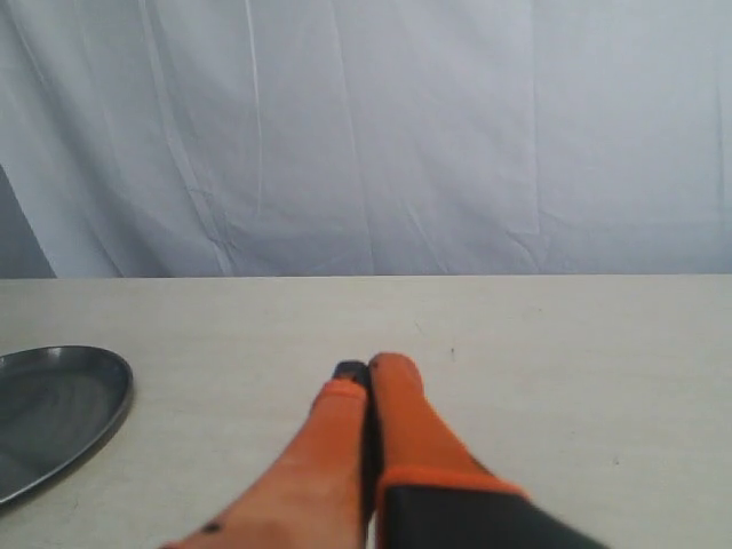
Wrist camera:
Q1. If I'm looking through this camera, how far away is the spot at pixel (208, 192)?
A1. 91.0 cm

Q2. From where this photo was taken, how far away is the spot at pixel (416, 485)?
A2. 7.1 cm

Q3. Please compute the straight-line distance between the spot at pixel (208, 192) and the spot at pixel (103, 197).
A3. 20.2 cm

